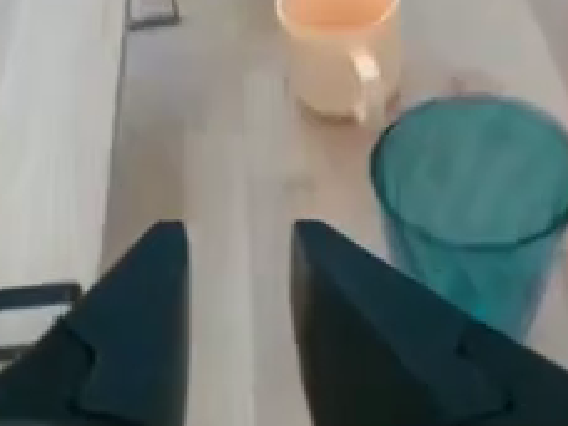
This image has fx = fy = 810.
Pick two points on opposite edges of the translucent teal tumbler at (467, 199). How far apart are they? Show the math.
Real size ≈ 8.7 cm
Opposite edges: (371, 161), (563, 238)
Apparent size = √((563 - 371)² + (238 - 161)²) = 207 px
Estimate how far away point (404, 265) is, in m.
0.369
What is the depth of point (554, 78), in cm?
59.0
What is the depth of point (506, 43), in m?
0.625
